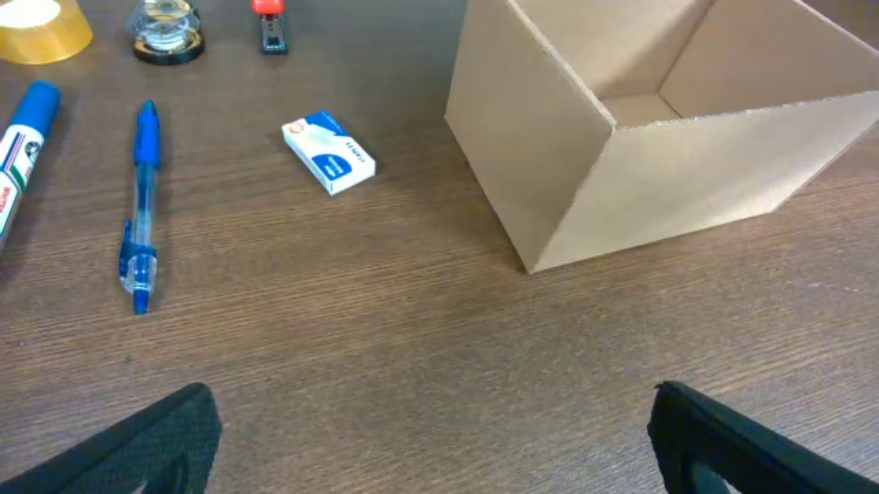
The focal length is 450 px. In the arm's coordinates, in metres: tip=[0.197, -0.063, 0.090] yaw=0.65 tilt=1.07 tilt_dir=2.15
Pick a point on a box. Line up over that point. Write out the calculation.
Box: pixel (331, 153)
Spot straight below the gripper: (399, 477)
Gap right in the image ≈ -0.050 m
Gap up in the image ≈ 0.162 m
Image right, in the arm's axes = (cos(yaw), sin(yaw)) = (cos(0.65), sin(0.65)) = (0.796, 0.605)
Image up, in the arm's axes = (-sin(yaw), cos(yaw)) = (-0.605, 0.796)
Move = gap right × image right + gap up × image up = -0.050 × (0.796, 0.605) + 0.162 × (-0.605, 0.796) = (-0.138, 0.099) m
Target = tip + move = (0.197, -0.063) + (-0.138, 0.099) = (0.059, 0.036) m
Distance to move = √((-0.138)² + 0.099²) = 0.170 m
Already lined up (within 0.02 m)? 0.170 ≥ 0.02, so no
